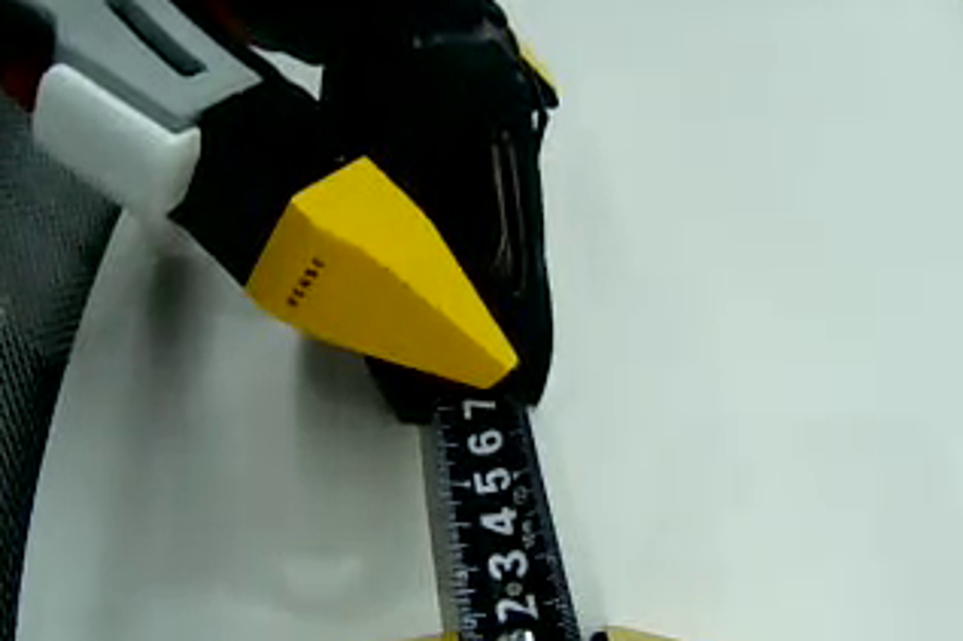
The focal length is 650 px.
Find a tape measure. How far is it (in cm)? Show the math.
Position in the image: (502, 575)
Opposite edges: (442, 571), (557, 544)
Apparent size = √((557 − 442)² + (571 − 544)²) = 118 px
True size ≈ 2.4 cm
Depth = focal length × true size / apparent size = 650 × 2.4 / 118 = 13.2 cm
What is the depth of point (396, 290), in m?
0.110
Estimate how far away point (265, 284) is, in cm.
10.9
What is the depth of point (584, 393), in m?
0.163
